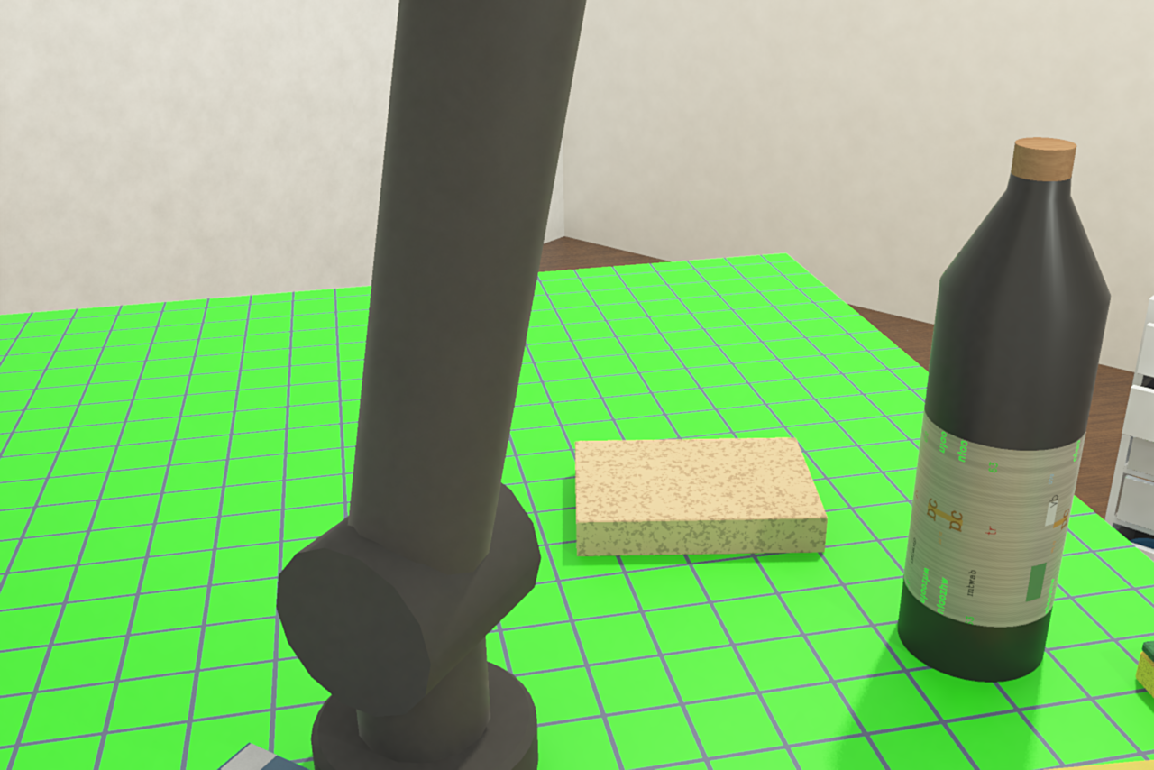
- Guess how far the bottle at column 1003, row 427 is from the lens. Report lengths in mm.
- 626 millimetres
- Guess how far the box at column 696, row 498 is from the lens. Report lengths in mm.
- 837 millimetres
- Guess how far the point at column 232, row 161 is from the lens. Report lengths in mm.
- 3072 millimetres
- Guess how far the point at column 376, row 697 is from the lens. Report lengths in mm.
- 553 millimetres
- Guess how far the point at column 435, row 601 is from the lens. Report lengths in mm.
- 530 millimetres
- Guess how far the point at column 748, row 426 is from the lens. Report lengths in mm.
- 1005 millimetres
